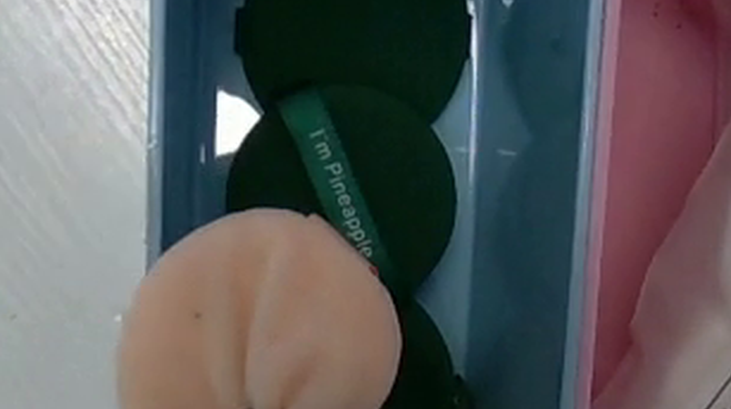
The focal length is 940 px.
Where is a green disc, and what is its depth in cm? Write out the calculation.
Position in the image: (358, 1)
Edge pixels: (243, 4), (471, 21)
Apparent size = sqrt((471 - 243)**2 + (21 - 4)**2) = 229 px
Actual size ~ 5.1 cm
Depth = focal length * actual size / apparent size = 940 * 5.1 / 229 = 20.9 cm
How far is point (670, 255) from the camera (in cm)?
17.6
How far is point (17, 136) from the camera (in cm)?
21.8
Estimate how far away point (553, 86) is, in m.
0.171
